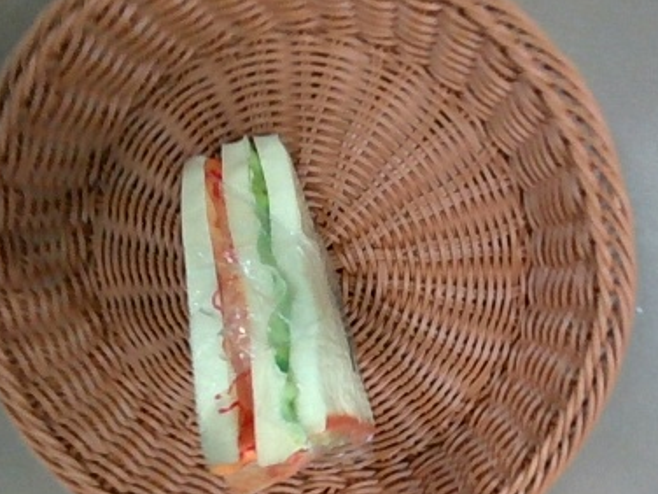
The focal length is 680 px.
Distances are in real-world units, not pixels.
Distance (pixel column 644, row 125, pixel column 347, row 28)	145 mm.
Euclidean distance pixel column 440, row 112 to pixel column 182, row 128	121 mm.
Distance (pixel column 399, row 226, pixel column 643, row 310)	128 mm.
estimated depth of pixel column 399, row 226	320 mm.
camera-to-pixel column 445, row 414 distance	331 mm.
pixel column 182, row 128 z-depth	333 mm.
